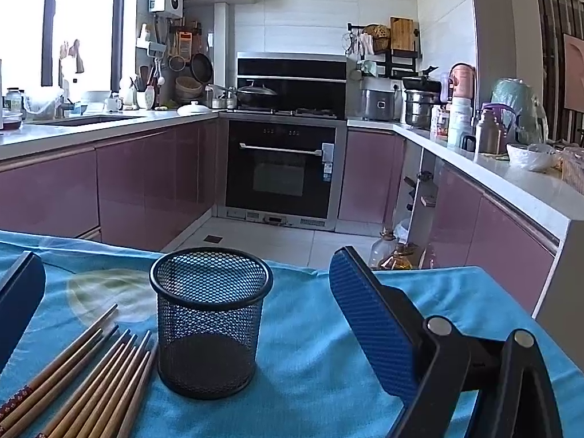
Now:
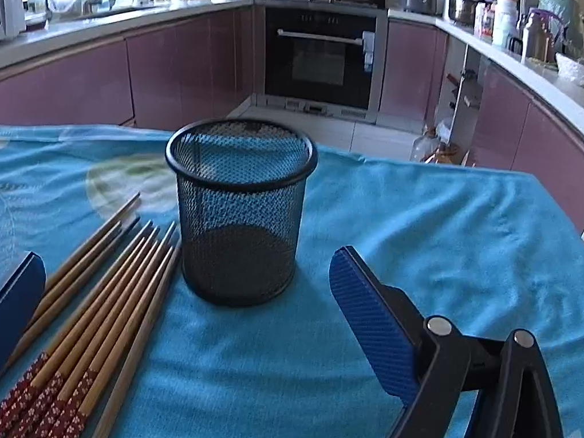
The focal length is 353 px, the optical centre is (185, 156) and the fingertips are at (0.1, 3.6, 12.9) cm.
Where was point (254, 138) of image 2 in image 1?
[220, 264]
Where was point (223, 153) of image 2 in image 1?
[193, 277]
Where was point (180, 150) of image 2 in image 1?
[159, 274]
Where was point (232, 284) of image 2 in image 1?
[202, 380]
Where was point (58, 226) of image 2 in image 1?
[43, 328]
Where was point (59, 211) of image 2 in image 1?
[44, 314]
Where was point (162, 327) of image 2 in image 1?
[143, 416]
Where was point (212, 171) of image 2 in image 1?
[185, 291]
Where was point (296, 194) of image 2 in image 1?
[255, 310]
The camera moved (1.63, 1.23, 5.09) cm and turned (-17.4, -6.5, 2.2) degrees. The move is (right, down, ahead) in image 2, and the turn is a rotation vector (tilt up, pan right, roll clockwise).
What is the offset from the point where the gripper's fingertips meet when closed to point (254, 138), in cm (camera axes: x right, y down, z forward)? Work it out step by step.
Match in image 1: (220, 264)
Lens distortion: too large to triangulate
Estimated depth ≈ 23.4 cm
Right of the camera = (x - centre x) · depth / focal length = (254 - 185) · 23.4 / 353 = 4.6 cm
Down from the camera = (y - centre y) · depth / focal length = (138 - 156) · 23.4 / 353 = -1.2 cm
From the fingertips = (right, down, depth) - fingertips = (4.6, -1.2, 23.4) - (0.1, 3.6, 12.9) = (4.5, -4.8, 10.5) cm
Between the fingers? no
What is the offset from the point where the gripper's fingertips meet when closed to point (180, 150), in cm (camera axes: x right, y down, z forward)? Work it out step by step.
Match in image 1: (159, 274)
Lens distortion: small
Without the rotation = (159, 274) rotated by (17.4, 6.5, -2.2) degrees = (202, 163)
Disparity in x = 202 - 180 = 22 px
Pixels from centre = 202 - 185 = 17 px
Depth = (focal length · move right - pixels from centre · move ahead) / disparity = (353 · 1.63 - 17 · 5.09) / 22 = (575.39 - 86.53) / 22 = 488.86 / 22 = 22.2 cm
Right of the camera = (x - centre x) · depth / focal length = (180 - 185) · 22.2 / 353 = -0.3 cm
Down from the camera = (y - centre y) · depth / focal length = (150 - 156) · 22.2 / 353 = -0.4 cm
From the fingertips = (right, down, depth) - fingertips = (-0.3, -0.4, 22.2) - (0.1, 3.6, 12.9) = (-0.4, -4.0, 9.3) cm
Between the fingers? no
